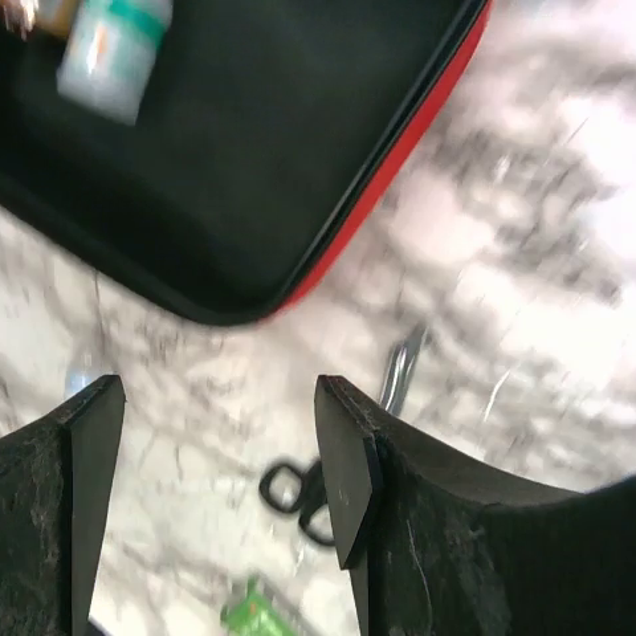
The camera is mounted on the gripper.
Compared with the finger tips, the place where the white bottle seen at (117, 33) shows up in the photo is higher.
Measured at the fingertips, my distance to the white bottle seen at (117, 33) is 0.210 metres.
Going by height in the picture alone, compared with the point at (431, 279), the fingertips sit lower.
